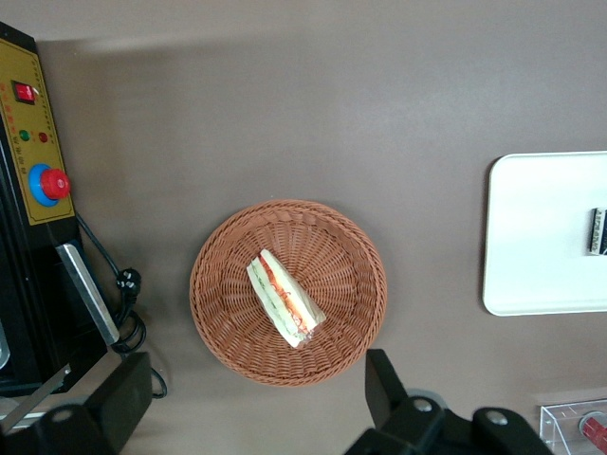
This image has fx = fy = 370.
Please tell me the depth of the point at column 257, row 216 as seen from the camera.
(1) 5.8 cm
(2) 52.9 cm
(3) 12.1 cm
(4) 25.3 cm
(2)
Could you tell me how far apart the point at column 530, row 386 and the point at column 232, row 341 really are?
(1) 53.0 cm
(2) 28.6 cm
(1)
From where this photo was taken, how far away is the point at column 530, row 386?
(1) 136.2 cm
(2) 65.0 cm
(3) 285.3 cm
(2)
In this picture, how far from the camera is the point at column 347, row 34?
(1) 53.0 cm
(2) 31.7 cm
(1)
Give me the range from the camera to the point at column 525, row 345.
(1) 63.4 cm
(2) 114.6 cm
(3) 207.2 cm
(1)
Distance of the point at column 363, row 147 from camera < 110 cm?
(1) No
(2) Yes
(2)
